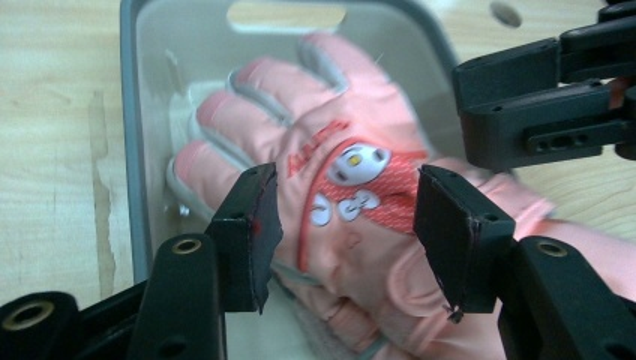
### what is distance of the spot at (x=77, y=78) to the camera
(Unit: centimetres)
24.0 centimetres

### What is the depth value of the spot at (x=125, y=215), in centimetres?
20.7 centimetres

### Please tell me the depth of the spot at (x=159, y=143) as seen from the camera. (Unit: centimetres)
18.9 centimetres

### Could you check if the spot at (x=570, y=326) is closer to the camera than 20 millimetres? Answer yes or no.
no

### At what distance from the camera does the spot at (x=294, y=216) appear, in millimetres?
134 millimetres

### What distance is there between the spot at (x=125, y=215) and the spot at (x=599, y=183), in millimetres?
447 millimetres

